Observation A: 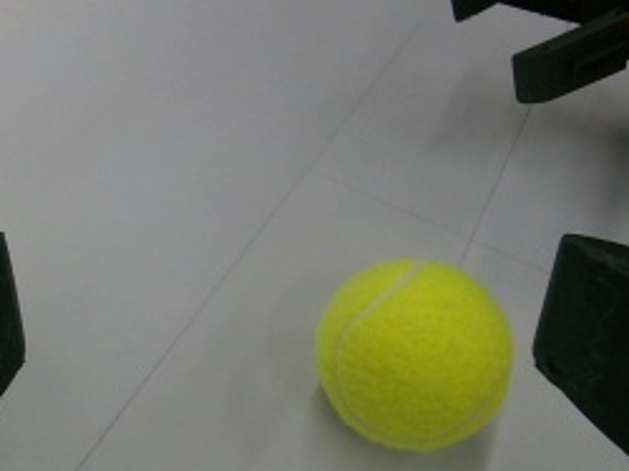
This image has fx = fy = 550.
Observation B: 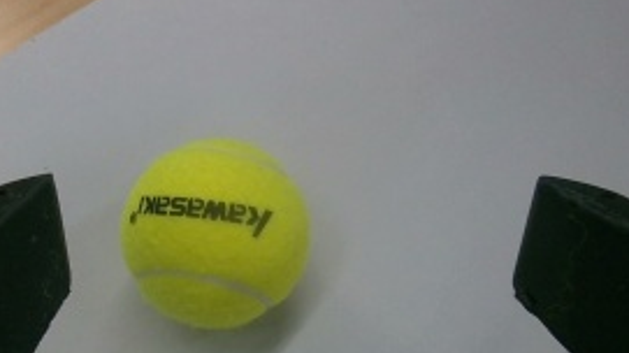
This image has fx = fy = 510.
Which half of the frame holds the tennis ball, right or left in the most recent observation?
left
